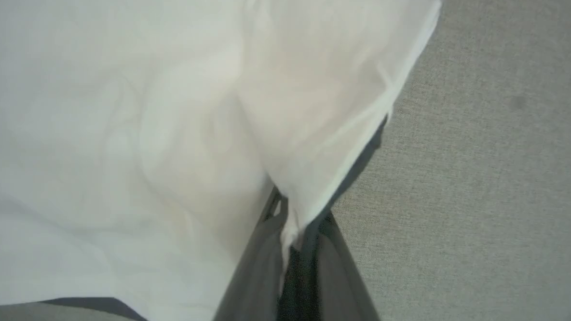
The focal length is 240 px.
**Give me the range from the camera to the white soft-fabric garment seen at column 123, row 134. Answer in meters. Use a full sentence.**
Relative to the camera, the white soft-fabric garment seen at column 123, row 134 sits at a depth of 0.135 m.

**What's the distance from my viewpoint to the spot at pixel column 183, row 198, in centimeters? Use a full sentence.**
The distance between the lens and the spot at pixel column 183, row 198 is 13.9 cm.

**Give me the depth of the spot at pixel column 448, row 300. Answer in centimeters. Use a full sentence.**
Relative to the camera, the spot at pixel column 448, row 300 sits at a depth of 17.0 cm.

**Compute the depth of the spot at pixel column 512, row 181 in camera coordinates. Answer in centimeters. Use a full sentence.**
In this image, the depth of the spot at pixel column 512, row 181 is roughly 16.2 cm.

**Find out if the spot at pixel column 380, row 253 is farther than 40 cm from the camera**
No

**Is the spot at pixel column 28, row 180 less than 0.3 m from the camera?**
Yes

